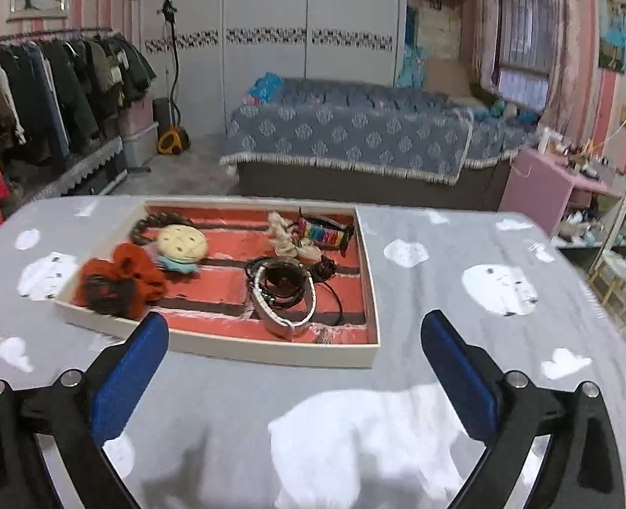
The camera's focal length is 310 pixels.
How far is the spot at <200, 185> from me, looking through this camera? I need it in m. 2.30 m
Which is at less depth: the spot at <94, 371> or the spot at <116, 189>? the spot at <94, 371>
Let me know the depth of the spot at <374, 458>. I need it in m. 0.19 m
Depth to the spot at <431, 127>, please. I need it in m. 1.47 m
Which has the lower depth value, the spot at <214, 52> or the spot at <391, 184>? the spot at <391, 184>
